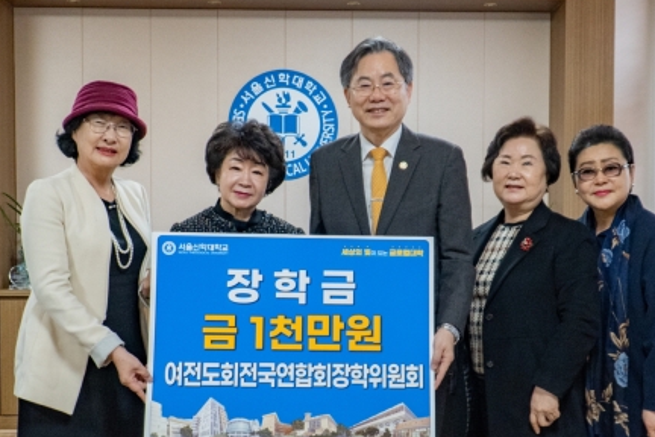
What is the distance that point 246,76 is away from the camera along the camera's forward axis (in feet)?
14.1

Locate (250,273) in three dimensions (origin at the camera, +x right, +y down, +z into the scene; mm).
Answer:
(-173, 126, 1571)

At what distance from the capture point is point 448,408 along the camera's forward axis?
1864 mm

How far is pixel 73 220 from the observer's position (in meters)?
1.65

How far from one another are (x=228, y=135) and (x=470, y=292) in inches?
27.7

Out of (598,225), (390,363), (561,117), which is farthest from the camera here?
(561,117)

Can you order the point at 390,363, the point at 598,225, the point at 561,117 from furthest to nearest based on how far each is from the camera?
the point at 561,117
the point at 598,225
the point at 390,363

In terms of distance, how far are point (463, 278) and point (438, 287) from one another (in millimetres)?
75

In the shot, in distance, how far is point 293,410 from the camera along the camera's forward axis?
153cm

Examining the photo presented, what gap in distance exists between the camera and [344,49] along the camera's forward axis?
431 centimetres

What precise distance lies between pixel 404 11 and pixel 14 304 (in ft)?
9.40

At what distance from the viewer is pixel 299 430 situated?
4.98ft

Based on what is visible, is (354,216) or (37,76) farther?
(37,76)

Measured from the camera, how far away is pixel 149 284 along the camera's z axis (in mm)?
1725

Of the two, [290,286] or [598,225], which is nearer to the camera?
[290,286]

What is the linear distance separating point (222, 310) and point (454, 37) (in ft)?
10.5

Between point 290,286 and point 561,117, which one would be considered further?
point 561,117

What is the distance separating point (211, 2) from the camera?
162 inches

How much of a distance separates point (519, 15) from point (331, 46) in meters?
1.18

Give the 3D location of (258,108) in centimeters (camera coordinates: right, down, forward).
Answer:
(-42, -67, 428)

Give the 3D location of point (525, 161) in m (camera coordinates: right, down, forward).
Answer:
(0.49, -0.14, 1.70)

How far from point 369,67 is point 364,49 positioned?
0.05 m

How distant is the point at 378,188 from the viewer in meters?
1.67
